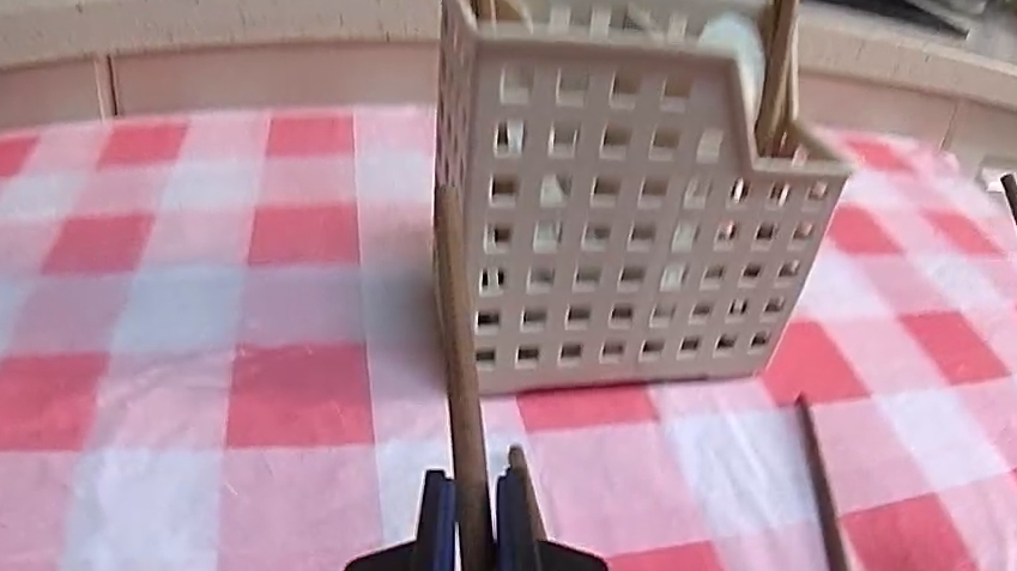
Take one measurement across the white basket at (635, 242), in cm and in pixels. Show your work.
Real size: about 15.5 cm
Opposite edges: (632, 1), (657, 380)
Size in pixels = sqrt((657 - 632)^2 + (380 - 1)^2) = 380 px
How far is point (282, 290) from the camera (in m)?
0.334
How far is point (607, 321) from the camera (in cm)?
27.4
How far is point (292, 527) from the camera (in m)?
0.235
